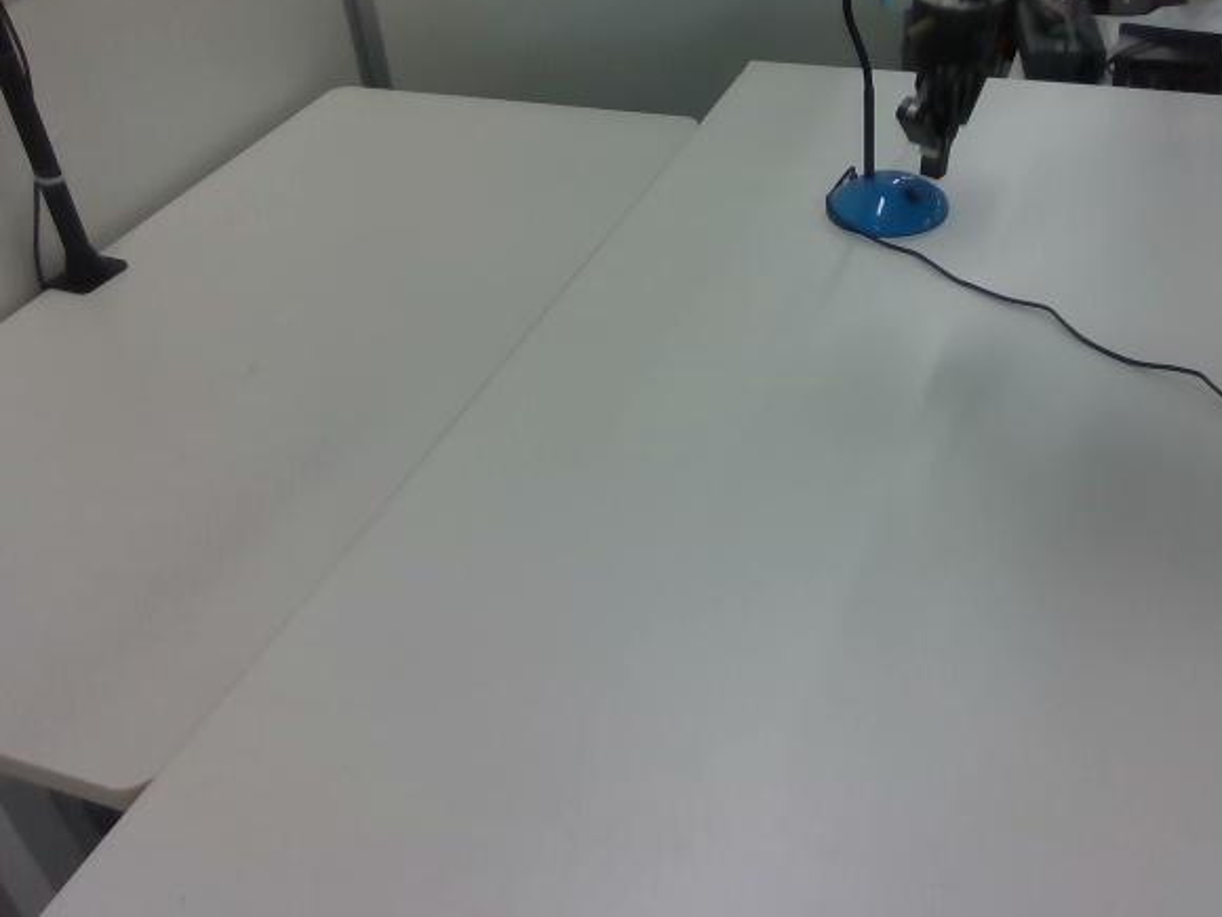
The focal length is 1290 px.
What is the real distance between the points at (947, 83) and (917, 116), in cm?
4.5
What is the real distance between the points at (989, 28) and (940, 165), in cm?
14.5
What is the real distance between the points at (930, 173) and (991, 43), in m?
0.139
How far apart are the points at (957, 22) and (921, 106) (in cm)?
8.0
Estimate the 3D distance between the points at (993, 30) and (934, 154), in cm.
12.9
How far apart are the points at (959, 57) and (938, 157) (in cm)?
11.6
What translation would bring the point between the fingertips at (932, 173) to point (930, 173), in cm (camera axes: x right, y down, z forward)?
-0.5, 0.3, -1.5
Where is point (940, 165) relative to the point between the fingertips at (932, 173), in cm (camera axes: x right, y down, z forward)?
0.4, -0.4, -1.9
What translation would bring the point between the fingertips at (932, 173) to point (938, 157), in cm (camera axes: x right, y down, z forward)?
0.1, -1.1, -2.4
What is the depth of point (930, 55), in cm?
111.6
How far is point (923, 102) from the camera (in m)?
1.137
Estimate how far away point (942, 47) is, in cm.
110.5
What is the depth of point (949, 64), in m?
1.114
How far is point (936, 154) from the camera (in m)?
1.201
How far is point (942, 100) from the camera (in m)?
1.151
